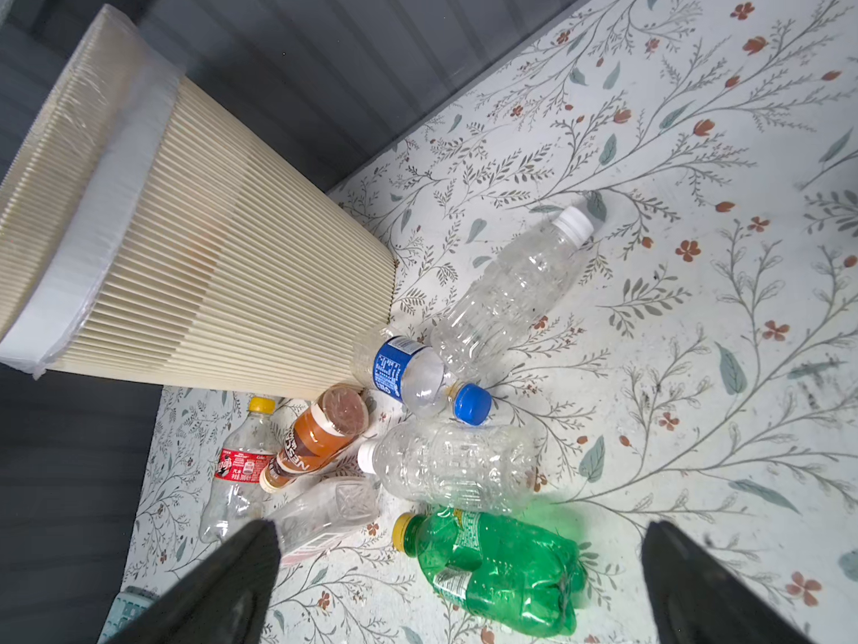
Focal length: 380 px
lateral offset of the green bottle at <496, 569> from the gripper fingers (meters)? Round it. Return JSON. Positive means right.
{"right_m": 0.03}
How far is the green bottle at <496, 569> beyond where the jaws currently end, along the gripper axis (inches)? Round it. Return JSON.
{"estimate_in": 4}
